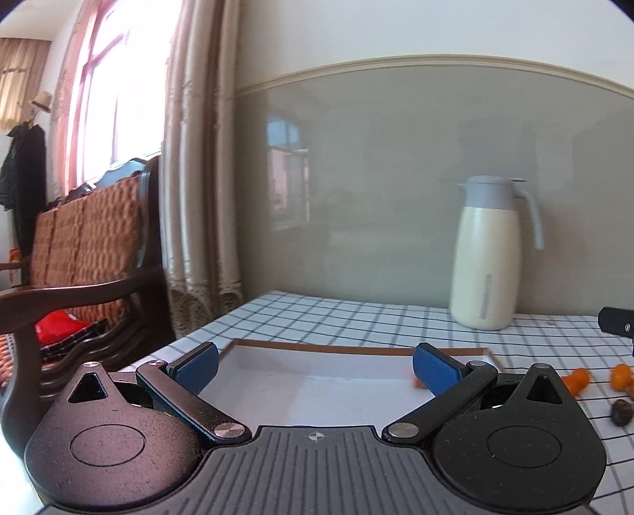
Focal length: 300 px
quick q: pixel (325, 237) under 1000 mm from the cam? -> yes
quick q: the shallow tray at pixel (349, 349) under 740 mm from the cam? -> yes
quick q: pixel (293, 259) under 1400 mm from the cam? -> yes
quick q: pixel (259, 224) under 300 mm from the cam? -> no
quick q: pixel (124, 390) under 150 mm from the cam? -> yes
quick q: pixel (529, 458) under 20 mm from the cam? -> no
